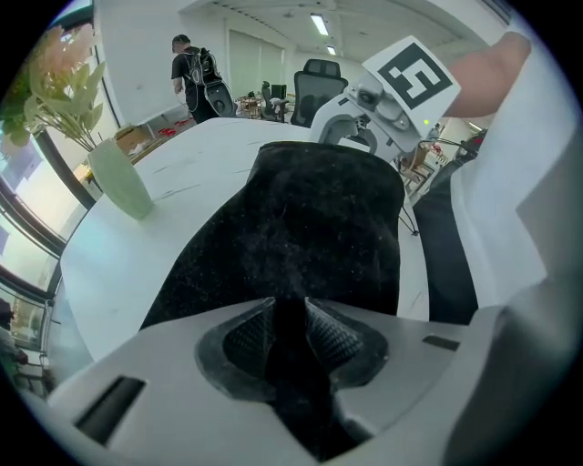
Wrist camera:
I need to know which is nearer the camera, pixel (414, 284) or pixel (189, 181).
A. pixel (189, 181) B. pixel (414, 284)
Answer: B.
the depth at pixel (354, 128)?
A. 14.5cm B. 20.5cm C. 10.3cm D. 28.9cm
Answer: A.
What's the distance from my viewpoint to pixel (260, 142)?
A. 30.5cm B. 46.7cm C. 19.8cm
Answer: A.
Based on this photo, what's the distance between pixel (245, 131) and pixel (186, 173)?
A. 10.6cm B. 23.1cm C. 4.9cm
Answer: B.
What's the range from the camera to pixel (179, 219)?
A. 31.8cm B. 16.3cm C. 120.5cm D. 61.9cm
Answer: B.
